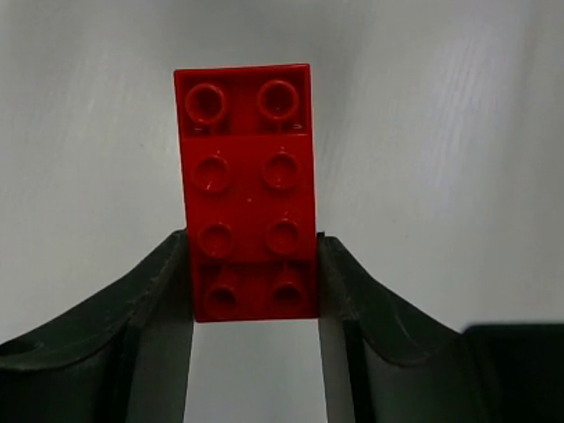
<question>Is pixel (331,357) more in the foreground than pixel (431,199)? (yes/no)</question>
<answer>yes</answer>
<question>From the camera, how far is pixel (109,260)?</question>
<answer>0.293 metres</answer>
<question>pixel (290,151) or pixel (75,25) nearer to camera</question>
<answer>pixel (290,151)</answer>
